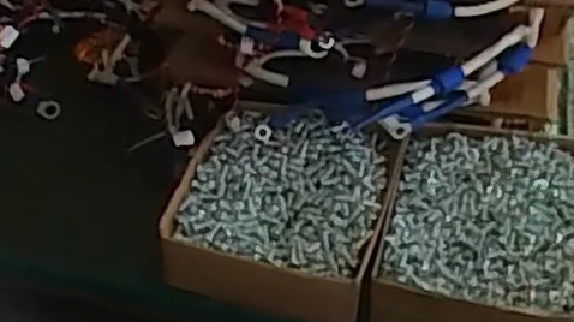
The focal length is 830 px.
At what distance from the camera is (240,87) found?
2.192 ft

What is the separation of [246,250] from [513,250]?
17.1cm

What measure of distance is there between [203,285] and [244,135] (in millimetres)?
129

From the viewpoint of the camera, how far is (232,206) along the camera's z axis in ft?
1.924

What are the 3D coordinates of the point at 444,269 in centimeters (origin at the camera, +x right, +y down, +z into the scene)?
(10.0, 6.9, 55.1)

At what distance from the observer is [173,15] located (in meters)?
0.663

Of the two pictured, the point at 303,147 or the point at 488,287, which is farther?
the point at 303,147

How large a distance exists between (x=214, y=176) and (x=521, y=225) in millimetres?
213

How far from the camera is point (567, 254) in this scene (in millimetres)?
542

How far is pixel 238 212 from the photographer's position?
58.5 cm

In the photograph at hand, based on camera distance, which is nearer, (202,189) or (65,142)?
(202,189)

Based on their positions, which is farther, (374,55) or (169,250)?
(374,55)

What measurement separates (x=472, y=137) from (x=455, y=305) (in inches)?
6.24

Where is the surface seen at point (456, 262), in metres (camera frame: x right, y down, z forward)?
(0.108, 0.065, 0.555)

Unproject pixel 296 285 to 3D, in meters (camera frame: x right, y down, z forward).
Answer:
(0.005, 0.079, 0.538)

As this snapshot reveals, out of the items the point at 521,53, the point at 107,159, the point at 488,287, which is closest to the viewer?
the point at 488,287

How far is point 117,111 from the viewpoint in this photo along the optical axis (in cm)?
71.0

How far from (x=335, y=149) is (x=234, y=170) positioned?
0.076m

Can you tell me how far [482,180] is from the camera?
601 millimetres

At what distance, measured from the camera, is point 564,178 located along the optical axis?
599 millimetres

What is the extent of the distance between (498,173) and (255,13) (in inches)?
8.28

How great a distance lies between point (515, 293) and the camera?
1.741 ft

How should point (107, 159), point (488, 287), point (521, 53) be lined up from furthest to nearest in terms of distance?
1. point (107, 159)
2. point (521, 53)
3. point (488, 287)
